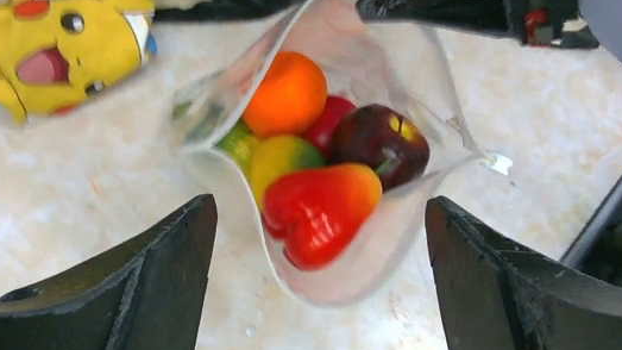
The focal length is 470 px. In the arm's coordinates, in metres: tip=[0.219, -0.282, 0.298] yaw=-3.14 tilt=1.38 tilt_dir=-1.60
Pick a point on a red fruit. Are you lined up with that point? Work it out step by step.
Red fruit: at (316, 211)
Spot straight below the gripper: (265, 328)
Error right in the image ≈ 0.017 m
Error up in the image ≈ 0.045 m
Image right, in the arm's axes = (cos(yaw), sin(yaw)) = (cos(-3.14), sin(-3.14)) = (-1.000, -0.002)
Image up, in the arm's axes = (-sin(yaw), cos(yaw)) = (0.002, -1.000)
Move = error right × image right + error up × image up = 0.017 × (-1.000, -0.002) + 0.045 × (0.002, -1.000) = (-0.017, -0.045) m
Target = tip + move = (0.219, -0.282) + (-0.017, -0.045) = (0.202, -0.327) m
Length of the move = √((-0.017)² + (-0.045)²) = 0.048 m
Lined up (within 0.02 m)? 0.048 ≥ 0.02, so no
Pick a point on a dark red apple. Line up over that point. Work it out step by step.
Dark red apple: at (375, 137)
Spot straight below the gripper: (265, 328)
Error right in the image ≈ 0.064 m
Error up in the image ≈ 0.116 m
Image right, in the arm's axes = (cos(yaw), sin(yaw)) = (cos(-3.14), sin(-3.14)) = (-1.000, -0.002)
Image up, in the arm's axes = (-sin(yaw), cos(yaw)) = (0.002, -1.000)
Move = error right × image right + error up × image up = 0.064 × (-1.000, -0.002) + 0.116 × (0.002, -1.000) = (-0.064, -0.116) m
Target = tip + move = (0.219, -0.282) + (-0.064, -0.116) = (0.155, -0.398) m
Length of the move = √((-0.064)² + (-0.116)²) = 0.132 m
Lined up before the move (within 0.02 m)? 0.132 ≥ 0.02, so no
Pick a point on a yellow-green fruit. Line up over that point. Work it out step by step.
Yellow-green fruit: at (282, 155)
Spot straight below the gripper: (265, 328)
Error right in the image ≈ -0.002 m
Error up in the image ≈ 0.102 m
Image right, in the arm's axes = (cos(yaw), sin(yaw)) = (cos(-3.14), sin(-3.14)) = (-1.000, -0.002)
Image up, in the arm's axes = (-sin(yaw), cos(yaw)) = (0.002, -1.000)
Move = error right × image right + error up × image up = -0.002 × (-1.000, -0.002) + 0.102 × (0.002, -1.000) = (0.002, -0.102) m
Target = tip + move = (0.219, -0.282) + (0.002, -0.102) = (0.221, -0.384) m
Length of the move = √(0.002² + (-0.102)²) = 0.102 m
Lined up before the move (within 0.02 m)? 0.102 ≥ 0.02, so no
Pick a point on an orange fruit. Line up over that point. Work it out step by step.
Orange fruit: at (287, 104)
Spot straight below the gripper: (265, 328)
Error right in the image ≈ -0.001 m
Error up in the image ≈ 0.144 m
Image right, in the arm's axes = (cos(yaw), sin(yaw)) = (cos(-3.14), sin(-3.14)) = (-1.000, -0.002)
Image up, in the arm's axes = (-sin(yaw), cos(yaw)) = (0.002, -1.000)
Move = error right × image right + error up × image up = -0.001 × (-1.000, -0.002) + 0.144 × (0.002, -1.000) = (0.001, -0.144) m
Target = tip + move = (0.219, -0.282) + (0.001, -0.144) = (0.220, -0.426) m
Length of the move = √(0.001² + (-0.144)²) = 0.144 m
Lined up before the move (within 0.02 m)? 0.144 ≥ 0.02, so no
